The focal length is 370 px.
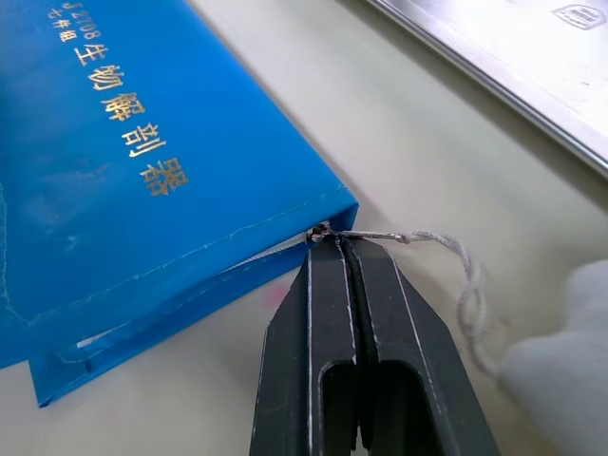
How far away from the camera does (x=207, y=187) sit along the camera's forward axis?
106mm

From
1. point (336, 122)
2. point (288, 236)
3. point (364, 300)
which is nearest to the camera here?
point (364, 300)

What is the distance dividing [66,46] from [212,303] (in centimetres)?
12.9

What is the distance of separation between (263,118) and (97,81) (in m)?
0.068

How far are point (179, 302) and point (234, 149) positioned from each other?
48 mm

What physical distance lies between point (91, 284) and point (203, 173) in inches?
1.63

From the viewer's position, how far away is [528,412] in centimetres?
7.1

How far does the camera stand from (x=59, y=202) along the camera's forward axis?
0.107 m

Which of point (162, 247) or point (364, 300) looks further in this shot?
point (162, 247)

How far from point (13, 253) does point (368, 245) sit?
0.302ft

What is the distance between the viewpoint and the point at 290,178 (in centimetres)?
10.7

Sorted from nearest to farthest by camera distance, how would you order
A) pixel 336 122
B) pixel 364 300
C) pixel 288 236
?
pixel 364 300 → pixel 288 236 → pixel 336 122

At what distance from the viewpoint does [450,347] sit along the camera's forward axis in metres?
0.061

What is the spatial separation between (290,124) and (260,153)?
0.016m

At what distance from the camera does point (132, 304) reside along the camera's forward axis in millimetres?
90

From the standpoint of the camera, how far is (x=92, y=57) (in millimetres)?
148

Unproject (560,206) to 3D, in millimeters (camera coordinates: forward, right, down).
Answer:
(115, 80, -5)

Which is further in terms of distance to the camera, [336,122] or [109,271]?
[336,122]

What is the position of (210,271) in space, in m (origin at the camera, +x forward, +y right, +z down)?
(0.093, -0.023, 0.012)

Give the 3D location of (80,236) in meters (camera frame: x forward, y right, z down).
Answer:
(0.101, -0.060, 0.003)

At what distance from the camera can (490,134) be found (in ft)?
0.437

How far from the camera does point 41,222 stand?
0.340 ft
